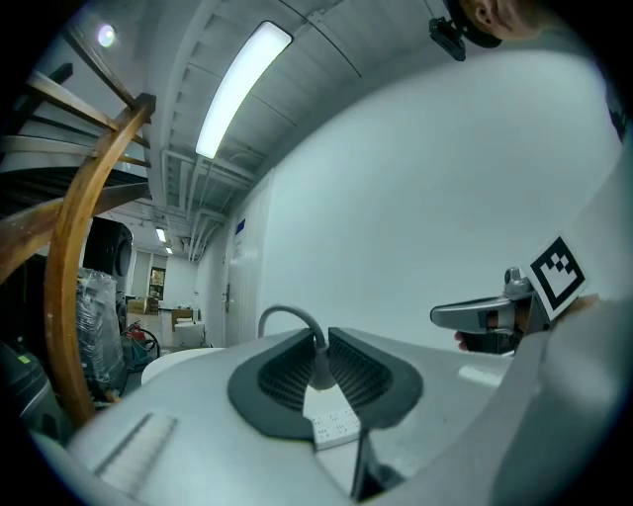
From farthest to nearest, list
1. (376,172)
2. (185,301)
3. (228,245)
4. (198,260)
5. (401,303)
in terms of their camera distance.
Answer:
(198,260), (185,301), (228,245), (376,172), (401,303)

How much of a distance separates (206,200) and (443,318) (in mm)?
2671

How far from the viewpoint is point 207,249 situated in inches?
125.63

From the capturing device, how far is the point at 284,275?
0.781 meters

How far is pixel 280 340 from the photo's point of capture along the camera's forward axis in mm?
84

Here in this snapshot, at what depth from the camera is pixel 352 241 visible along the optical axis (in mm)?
529

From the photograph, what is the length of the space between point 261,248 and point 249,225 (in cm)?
44.1

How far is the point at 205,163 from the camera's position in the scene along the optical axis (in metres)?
1.198

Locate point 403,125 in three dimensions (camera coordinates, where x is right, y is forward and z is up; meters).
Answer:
(0.336, 0.436, 0.514)

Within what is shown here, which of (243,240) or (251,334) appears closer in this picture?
(251,334)

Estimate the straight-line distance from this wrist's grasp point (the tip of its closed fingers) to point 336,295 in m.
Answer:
0.440

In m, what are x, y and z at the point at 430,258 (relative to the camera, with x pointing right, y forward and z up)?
(0.300, 0.345, -0.012)

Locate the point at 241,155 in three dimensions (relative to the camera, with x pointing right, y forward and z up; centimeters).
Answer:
(-85.2, 138.6, 110.2)

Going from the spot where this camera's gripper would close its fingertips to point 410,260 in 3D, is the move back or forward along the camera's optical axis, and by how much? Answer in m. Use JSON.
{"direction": "forward", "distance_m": 0.272}

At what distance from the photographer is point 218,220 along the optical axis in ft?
7.178

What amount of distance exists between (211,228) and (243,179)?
1607 mm

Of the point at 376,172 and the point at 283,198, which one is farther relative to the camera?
the point at 283,198

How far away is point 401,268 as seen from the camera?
1.306ft

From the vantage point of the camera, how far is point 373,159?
1.691 ft

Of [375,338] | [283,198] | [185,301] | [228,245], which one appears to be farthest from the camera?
[185,301]

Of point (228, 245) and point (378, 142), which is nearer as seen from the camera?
point (378, 142)

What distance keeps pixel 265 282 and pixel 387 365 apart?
940 millimetres

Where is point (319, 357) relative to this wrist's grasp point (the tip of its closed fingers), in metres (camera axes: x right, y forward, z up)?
(-0.007, -0.012, -0.023)

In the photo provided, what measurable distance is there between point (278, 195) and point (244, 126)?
869mm

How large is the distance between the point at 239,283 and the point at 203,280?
289.5 cm

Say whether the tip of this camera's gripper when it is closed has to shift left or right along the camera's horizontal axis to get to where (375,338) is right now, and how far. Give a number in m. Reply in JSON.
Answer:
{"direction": "right", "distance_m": 0.028}

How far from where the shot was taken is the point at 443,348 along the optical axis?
274 millimetres
